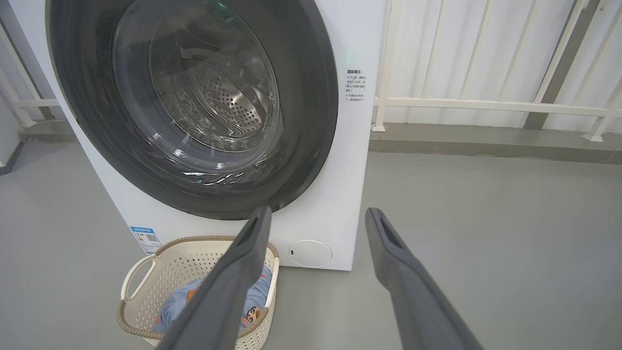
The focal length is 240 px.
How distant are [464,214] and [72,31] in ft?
3.396

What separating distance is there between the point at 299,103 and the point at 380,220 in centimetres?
29.2

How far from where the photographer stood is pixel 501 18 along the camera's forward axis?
0.942 meters

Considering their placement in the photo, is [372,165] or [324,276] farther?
[372,165]

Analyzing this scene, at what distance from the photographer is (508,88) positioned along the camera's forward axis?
1.084m

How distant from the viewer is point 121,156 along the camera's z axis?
445mm

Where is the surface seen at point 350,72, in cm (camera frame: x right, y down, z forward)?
(5.9, -14.8, 35.7)

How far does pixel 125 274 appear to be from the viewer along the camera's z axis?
0.625m

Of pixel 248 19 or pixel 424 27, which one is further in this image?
pixel 424 27

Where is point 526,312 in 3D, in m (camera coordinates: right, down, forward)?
(0.477, 0.310, 0.509)

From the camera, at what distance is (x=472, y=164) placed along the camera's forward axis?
106.5 cm

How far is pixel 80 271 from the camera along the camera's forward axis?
0.637 m

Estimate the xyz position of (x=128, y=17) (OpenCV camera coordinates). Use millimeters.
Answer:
(-278, -236, 355)

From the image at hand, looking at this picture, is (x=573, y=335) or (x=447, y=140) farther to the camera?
(x=447, y=140)

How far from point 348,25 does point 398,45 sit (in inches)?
34.59

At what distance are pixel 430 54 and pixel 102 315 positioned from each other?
1422 millimetres

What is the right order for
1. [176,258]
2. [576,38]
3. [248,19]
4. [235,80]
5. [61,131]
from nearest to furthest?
[248,19]
[235,80]
[176,258]
[576,38]
[61,131]

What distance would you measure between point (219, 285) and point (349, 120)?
1.183 ft

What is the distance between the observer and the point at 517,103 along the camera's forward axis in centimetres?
108.6

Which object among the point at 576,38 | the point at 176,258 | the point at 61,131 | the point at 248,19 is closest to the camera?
the point at 248,19

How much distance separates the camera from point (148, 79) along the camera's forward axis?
16.87 inches

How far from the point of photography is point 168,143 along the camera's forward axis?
46.9 cm

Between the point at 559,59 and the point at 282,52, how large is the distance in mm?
1306
